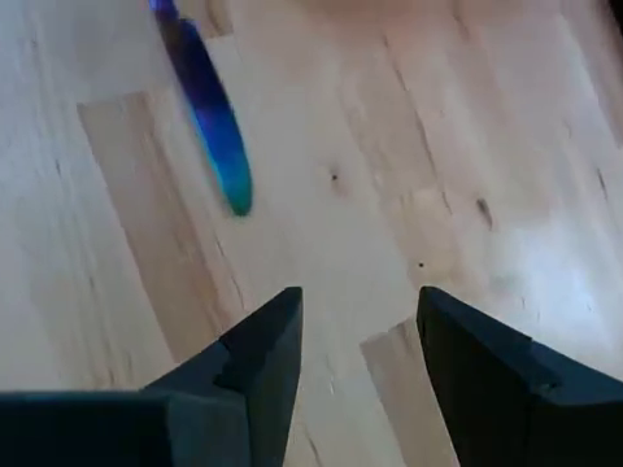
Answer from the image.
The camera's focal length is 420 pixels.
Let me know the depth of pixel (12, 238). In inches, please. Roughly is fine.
approx. 7 inches
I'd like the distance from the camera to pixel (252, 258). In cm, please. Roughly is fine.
approx. 21 centimetres
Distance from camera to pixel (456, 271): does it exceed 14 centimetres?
yep
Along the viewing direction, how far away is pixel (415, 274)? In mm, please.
approx. 241 millimetres
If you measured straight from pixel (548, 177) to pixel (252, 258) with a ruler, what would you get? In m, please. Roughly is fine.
approx. 0.21 metres
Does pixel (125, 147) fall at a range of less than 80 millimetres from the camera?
nope
